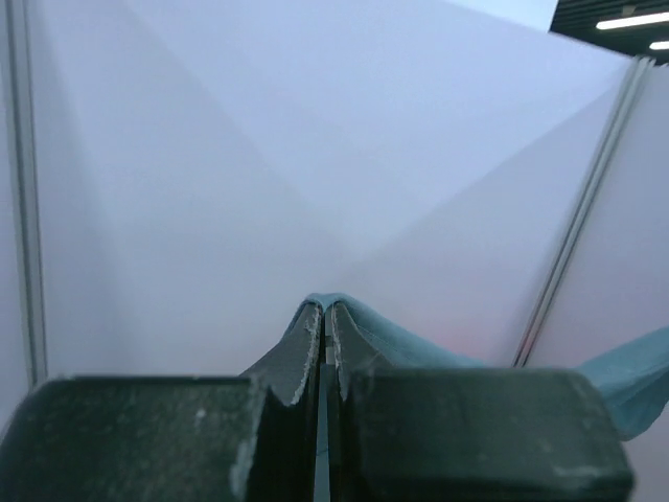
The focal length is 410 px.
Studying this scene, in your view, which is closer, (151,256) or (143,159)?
(143,159)

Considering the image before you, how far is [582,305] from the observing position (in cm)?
102.9

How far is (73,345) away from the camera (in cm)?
82.7

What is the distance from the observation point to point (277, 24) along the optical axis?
70.4 cm

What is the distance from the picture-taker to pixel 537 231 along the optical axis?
1.04 meters

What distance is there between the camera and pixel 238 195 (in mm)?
800

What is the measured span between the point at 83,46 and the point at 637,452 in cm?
131.2

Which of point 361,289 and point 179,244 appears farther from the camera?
point 361,289

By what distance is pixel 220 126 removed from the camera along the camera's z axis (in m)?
0.74

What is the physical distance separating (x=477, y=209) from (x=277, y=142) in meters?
0.49

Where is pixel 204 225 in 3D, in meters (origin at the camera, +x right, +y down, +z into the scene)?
(-0.257, -0.055, 0.804)

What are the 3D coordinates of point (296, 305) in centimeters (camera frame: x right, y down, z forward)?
(-8.9, 11.9, 93.2)

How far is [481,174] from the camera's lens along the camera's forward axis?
928 mm

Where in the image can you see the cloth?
[397,340]

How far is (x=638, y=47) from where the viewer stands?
4.18 meters

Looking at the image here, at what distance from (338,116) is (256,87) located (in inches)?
6.37

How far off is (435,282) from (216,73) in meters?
0.67

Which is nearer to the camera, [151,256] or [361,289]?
[151,256]
